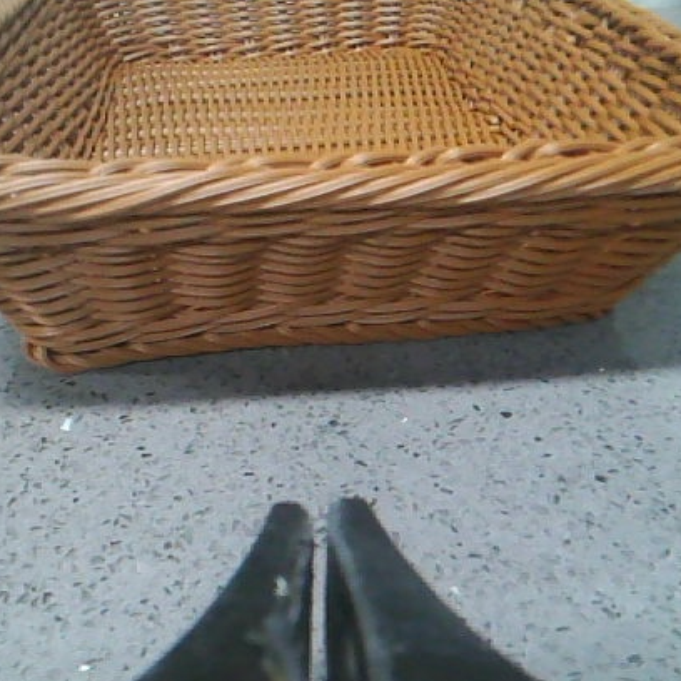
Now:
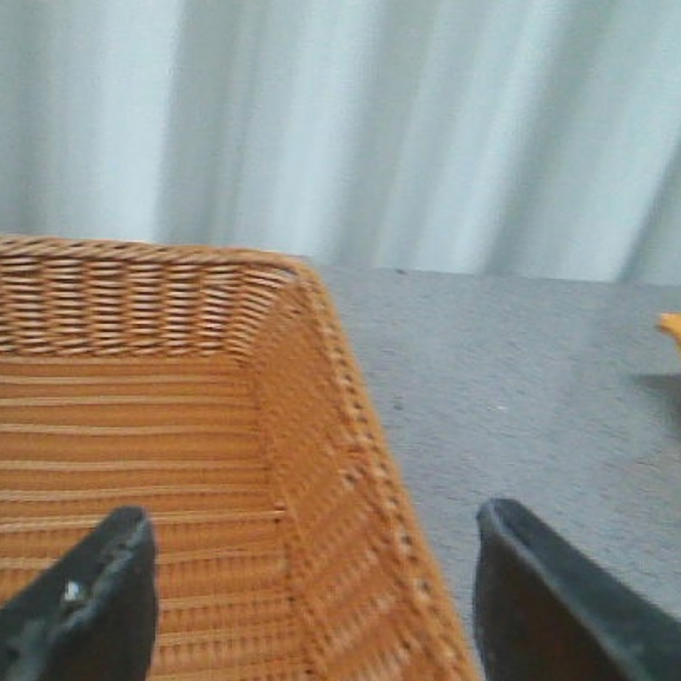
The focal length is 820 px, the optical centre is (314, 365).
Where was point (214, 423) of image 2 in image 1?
[407, 86]
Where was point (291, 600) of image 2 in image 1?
hidden
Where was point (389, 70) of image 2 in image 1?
out of view
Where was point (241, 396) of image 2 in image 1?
[432, 68]
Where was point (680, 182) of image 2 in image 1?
out of view
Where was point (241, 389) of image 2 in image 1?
[430, 65]
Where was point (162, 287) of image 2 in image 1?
out of view
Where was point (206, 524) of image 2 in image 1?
[415, 143]
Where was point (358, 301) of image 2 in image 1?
hidden
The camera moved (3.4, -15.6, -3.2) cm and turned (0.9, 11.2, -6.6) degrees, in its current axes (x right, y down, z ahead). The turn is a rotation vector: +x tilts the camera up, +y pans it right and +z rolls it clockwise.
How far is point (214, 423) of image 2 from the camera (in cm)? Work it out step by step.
Match in image 1: (407, 86)
Lens distortion: small
Corrected for the turn = (407, 86) rotated by (-0.9, -11.2, 6.6) degrees = (277, 105)
Shift in y = 105 − 423 = -318 px
Pixels from centre = 105 − 365 = -260 px
Depth = (focal length × move down − pixels from centre × move ahead) / shift = (820 × (-15.6) − (-260) × (-3.2)) / (-318) = (-12792 − 832) / (-318) = -13624 / (-318) = 42.8 cm
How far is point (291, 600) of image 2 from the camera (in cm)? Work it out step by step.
Match in image 1: hidden, so can't triangulate
Depth ≈ 34.9 cm
